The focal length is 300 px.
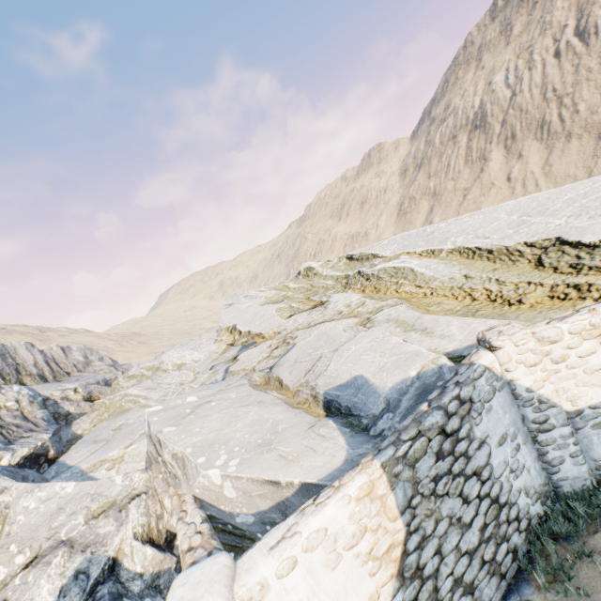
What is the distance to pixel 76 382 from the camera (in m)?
17.2

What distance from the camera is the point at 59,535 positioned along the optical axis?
5.66m

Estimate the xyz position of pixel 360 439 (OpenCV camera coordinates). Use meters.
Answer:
(1.09, 2.52, 5.47)

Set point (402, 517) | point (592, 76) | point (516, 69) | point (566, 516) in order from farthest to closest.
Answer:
1. point (516, 69)
2. point (592, 76)
3. point (566, 516)
4. point (402, 517)

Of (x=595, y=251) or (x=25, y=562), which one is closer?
(x=25, y=562)

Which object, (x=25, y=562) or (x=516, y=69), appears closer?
(x=25, y=562)

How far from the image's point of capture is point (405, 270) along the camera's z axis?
11.3m

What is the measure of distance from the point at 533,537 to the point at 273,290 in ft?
41.9

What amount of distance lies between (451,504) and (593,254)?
7892 millimetres

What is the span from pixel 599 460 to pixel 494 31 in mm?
83017

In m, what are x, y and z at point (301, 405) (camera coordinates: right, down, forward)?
(0.03, 2.41, 6.91)

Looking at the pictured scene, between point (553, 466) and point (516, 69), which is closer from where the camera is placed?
point (553, 466)

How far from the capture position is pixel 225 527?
5.84 meters

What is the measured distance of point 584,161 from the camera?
30.2 meters

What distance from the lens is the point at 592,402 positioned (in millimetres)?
5281

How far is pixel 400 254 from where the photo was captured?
12.1 m

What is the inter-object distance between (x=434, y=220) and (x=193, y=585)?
50.0 m

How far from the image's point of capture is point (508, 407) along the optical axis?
529 cm

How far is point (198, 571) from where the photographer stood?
325 cm

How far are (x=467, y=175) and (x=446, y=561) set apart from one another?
5300 centimetres

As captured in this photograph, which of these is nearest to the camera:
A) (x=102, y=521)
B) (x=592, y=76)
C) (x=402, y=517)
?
(x=402, y=517)

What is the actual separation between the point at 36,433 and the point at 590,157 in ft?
155

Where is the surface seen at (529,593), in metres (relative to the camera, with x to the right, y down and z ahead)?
(3.39, 4.34, 4.46)
